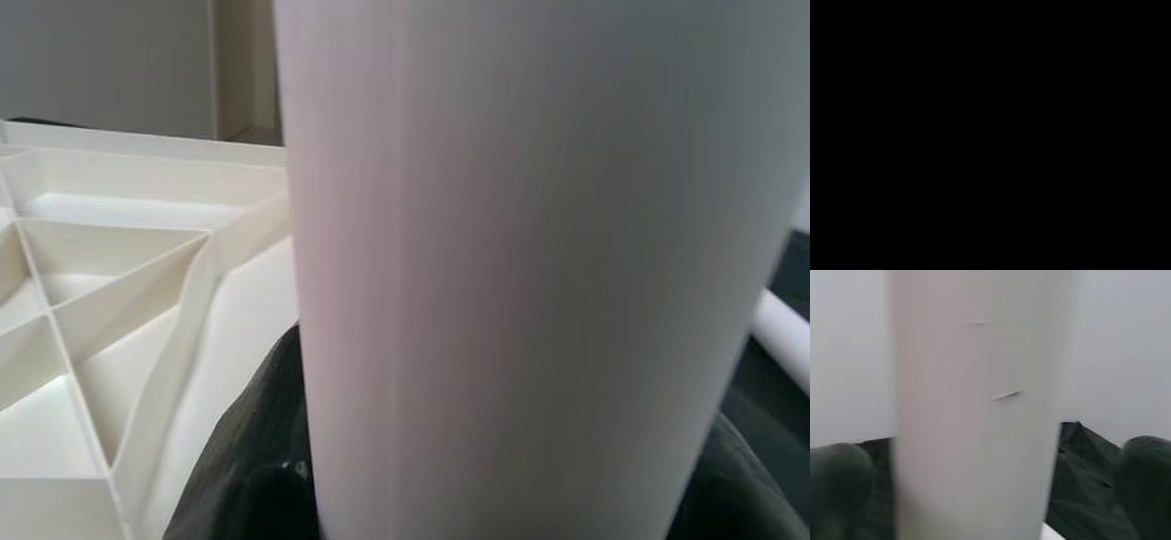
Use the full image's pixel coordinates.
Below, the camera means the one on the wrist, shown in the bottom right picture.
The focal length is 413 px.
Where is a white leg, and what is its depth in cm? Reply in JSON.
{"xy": [977, 449], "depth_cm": 8.1}
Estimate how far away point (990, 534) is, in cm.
8.9
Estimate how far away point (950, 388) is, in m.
0.076
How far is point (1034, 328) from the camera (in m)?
0.074
